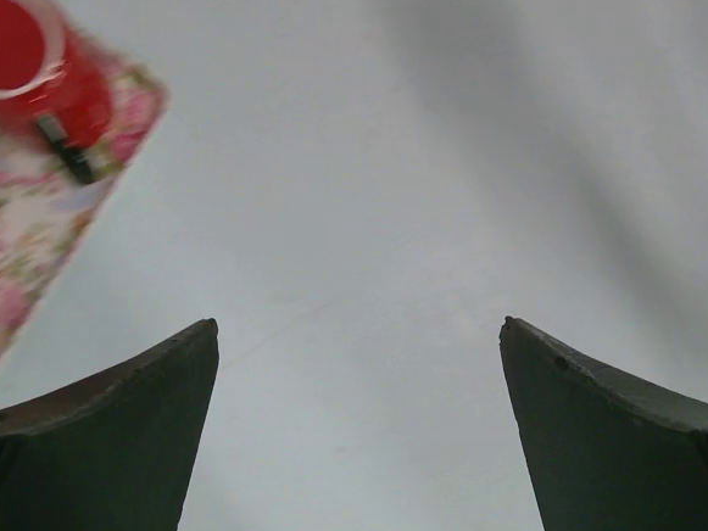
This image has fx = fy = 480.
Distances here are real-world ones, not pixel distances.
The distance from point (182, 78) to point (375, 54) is 7 in.
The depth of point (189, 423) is 5 in.
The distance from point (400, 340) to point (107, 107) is 12 in.
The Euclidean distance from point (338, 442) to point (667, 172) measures 16 in.
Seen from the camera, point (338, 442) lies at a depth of 16 in.
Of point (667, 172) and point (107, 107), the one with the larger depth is point (667, 172).
